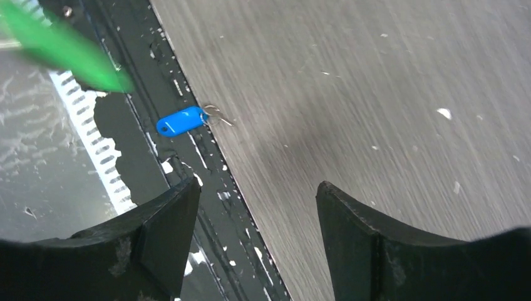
Question: Does the right side of the frame lie nearer to the blue tag at column 183, row 120 than the left side does?
(A) yes
(B) no
Answer: B

Question: If I push the blue tag at column 183, row 120 from its right side, will it move away from the centre or toward the centre of the photo?
(A) away from the centre
(B) toward the centre
Answer: A

